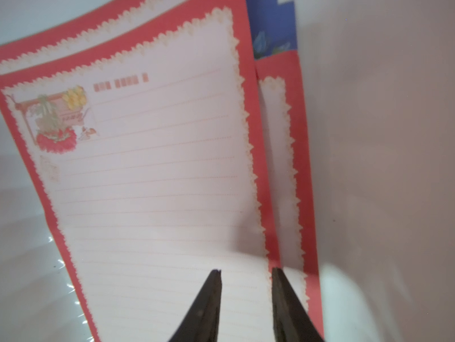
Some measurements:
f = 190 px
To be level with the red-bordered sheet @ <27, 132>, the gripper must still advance 0.066 m.
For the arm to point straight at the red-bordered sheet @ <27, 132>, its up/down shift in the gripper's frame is 0.051 m up.
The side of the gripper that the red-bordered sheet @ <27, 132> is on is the left.
